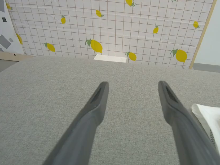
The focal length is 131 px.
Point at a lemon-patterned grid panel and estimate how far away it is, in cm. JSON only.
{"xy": [118, 22], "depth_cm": 82.3}
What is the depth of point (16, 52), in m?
1.00
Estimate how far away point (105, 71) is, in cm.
36.5
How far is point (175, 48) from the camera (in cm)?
88.3
